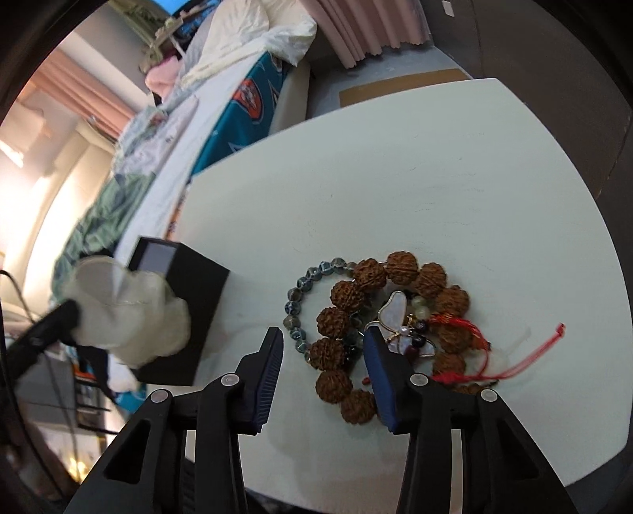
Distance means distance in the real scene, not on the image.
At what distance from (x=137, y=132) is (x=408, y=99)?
1116 mm

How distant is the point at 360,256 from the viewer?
0.525ft

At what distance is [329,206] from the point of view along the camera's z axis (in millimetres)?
187

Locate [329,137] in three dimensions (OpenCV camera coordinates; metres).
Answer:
(0.010, -0.137, 0.221)

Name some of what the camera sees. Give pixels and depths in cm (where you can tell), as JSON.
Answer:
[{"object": "red cord", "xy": [533, 358]}, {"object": "blue-grey bead bracelet", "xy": [295, 307]}, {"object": "box", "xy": [198, 301], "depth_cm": 18.3}, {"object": "pouch", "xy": [127, 312], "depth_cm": 11.1}, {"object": "white butterfly pendant", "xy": [396, 312], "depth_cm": 12.7}, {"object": "brown knobbly bead bracelet", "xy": [400, 269]}]

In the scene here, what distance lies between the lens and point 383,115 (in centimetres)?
20.0

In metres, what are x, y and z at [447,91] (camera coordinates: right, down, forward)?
(0.133, -0.189, 0.176)

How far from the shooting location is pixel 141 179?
1.543 ft

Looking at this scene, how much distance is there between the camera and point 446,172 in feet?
0.496

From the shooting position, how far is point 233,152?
1.439 ft

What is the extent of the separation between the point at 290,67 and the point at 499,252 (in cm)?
118.9

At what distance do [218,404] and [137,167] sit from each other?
71.8cm

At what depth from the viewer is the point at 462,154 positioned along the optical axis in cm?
14.9

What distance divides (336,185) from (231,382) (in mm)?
166

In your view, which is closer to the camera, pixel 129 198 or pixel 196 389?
pixel 196 389

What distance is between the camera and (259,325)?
0.575 ft

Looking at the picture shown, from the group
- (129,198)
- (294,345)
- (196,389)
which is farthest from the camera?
(129,198)

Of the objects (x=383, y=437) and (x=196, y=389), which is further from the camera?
(x=196, y=389)
